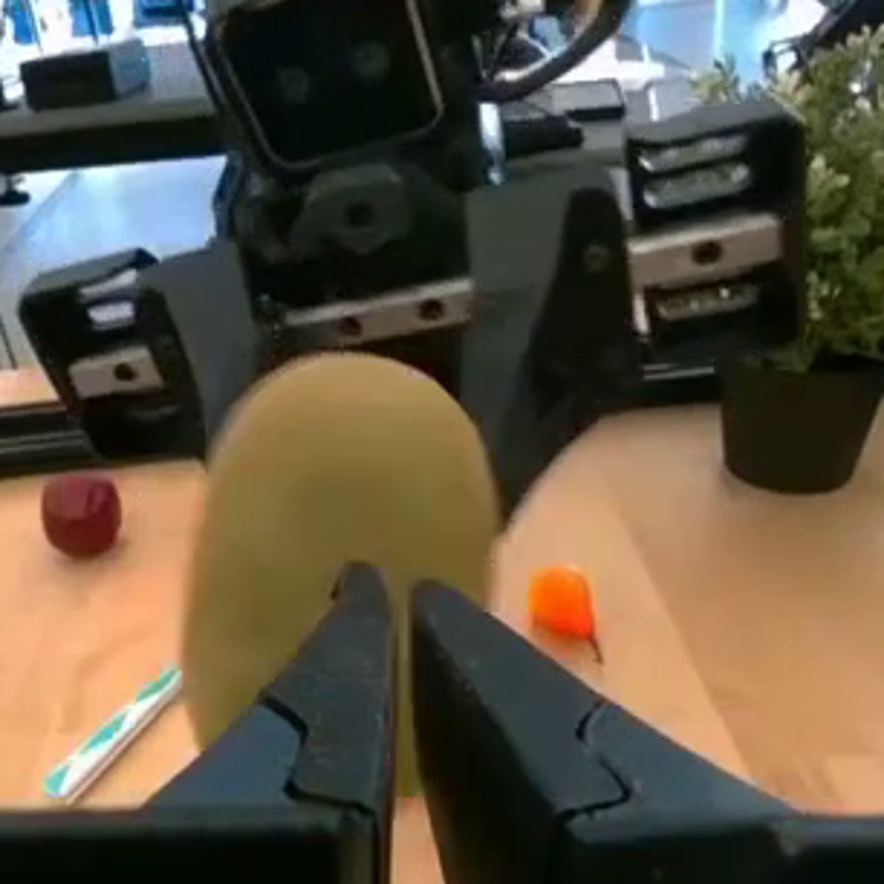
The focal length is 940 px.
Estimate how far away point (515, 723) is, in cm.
7.1
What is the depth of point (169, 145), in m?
0.982
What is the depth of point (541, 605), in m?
0.413
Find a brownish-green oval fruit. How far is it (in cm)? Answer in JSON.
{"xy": [351, 481], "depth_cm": 12.7}
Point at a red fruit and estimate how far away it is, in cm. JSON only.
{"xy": [82, 509], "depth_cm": 50.4}
